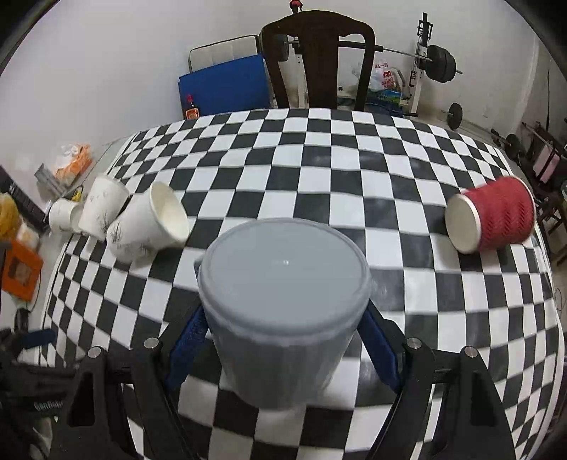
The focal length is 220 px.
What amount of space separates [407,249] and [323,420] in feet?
0.606

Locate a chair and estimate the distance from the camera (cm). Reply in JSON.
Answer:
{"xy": [319, 60], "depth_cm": 61.0}

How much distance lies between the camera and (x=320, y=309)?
3.23 inches

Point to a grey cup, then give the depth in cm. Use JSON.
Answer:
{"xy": [284, 301], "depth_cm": 8.5}

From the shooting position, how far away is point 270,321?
3.07 inches

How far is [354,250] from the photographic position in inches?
4.19

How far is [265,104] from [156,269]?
1.005m

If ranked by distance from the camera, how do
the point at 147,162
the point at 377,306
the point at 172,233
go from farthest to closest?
the point at 147,162 > the point at 172,233 > the point at 377,306

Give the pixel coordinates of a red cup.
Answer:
(493, 216)

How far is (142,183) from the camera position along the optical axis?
1.028 ft

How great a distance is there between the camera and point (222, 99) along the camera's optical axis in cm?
89.7

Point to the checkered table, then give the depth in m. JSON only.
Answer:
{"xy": [319, 170], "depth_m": 0.271}

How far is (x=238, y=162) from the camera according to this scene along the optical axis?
29.8cm

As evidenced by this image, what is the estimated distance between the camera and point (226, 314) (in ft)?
0.266

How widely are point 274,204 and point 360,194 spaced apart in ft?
0.340

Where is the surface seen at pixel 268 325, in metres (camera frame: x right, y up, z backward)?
(-0.005, -0.032, -0.077)

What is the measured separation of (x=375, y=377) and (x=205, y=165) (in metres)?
0.344

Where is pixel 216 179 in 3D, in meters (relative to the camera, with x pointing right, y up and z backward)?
(-0.092, 0.085, -0.286)

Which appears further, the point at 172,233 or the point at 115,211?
the point at 115,211

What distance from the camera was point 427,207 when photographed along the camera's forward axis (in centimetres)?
22.4

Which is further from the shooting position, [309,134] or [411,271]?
[309,134]
